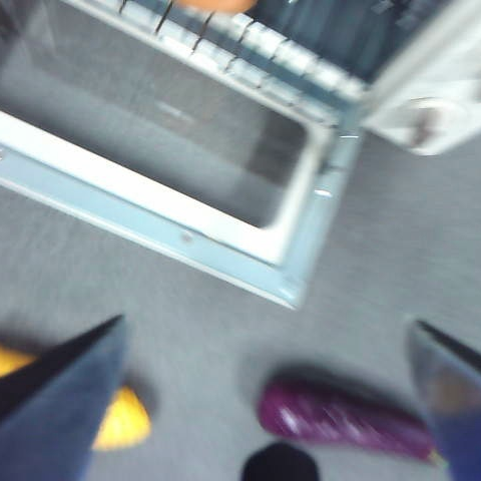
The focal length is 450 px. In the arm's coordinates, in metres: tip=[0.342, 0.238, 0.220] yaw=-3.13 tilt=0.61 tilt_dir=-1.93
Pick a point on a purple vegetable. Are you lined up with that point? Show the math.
Purple vegetable: pixel (299, 410)
Going straight down, the gripper lands at: (200, 326)
Error right in the picture ~ 0.065 m
Error up in the picture ~ -0.054 m
Picture right, in the arm's axes = (cos(yaw), sin(yaw)) = (cos(-3.13), sin(-3.13)) = (-1.000, -0.012)
Picture up, in the arm's axes = (-sin(yaw), cos(yaw)) = (0.012, -1.000)
Move = error right * picture right + error up * picture up = 0.065 * (-1.000, -0.012) + (-0.054) * (0.012, -1.000) = (-0.066, 0.053) m
New position = tip + move = (0.342, 0.238) + (-0.066, 0.053) = (0.276, 0.291) m
Length of the move = sqrt((-0.066)**2 + 0.053**2) = 0.085 m
Lined up (within 0.02 m)? 0.085 >= 0.02, so no
